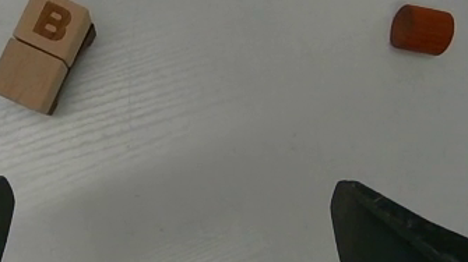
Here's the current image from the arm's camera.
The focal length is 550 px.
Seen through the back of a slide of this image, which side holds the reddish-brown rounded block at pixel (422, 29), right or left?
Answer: left
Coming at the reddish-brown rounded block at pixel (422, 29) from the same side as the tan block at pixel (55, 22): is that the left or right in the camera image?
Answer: left
